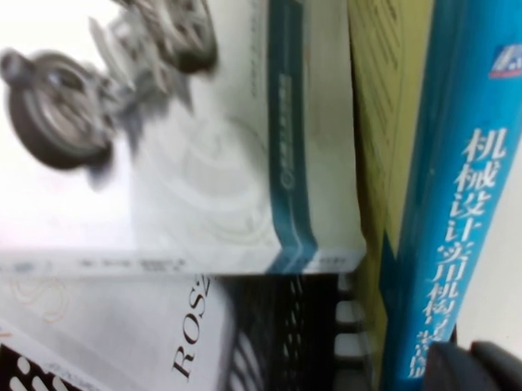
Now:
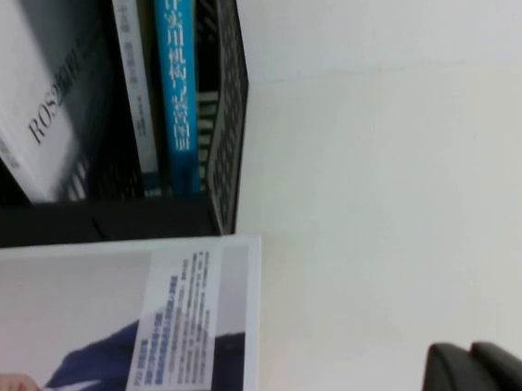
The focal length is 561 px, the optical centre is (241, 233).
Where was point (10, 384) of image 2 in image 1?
out of view
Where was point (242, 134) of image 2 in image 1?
hidden
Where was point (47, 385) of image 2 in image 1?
out of view
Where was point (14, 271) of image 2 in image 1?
out of view
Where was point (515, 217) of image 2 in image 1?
out of view
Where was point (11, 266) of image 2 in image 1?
out of view
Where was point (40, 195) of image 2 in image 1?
out of view
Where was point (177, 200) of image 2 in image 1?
out of view
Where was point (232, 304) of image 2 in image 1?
out of view
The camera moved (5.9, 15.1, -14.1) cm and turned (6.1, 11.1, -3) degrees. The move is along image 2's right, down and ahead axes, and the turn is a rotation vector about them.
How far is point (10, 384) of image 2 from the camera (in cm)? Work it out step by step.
In image 1: out of view, so can't triangulate
Depth by eye ≈ 34.7 cm
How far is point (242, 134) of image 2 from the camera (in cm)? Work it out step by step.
In image 1: hidden, so can't triangulate
Depth by eye ≈ 54.0 cm
